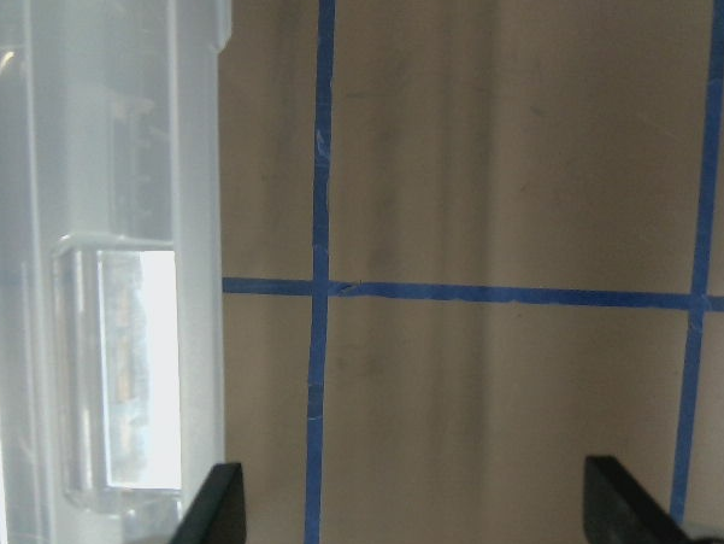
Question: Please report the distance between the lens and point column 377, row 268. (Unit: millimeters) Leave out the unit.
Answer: 352

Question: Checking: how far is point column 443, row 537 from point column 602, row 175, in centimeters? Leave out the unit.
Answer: 25.4

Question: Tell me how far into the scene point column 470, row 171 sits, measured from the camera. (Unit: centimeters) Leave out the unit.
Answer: 34.5

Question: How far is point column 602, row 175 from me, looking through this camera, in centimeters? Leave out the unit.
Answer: 34.3

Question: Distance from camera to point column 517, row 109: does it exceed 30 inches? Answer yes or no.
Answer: no

